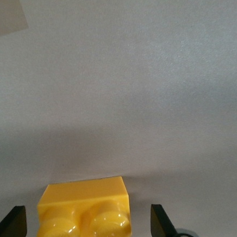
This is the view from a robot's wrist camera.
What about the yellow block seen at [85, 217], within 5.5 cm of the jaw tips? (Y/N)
Y

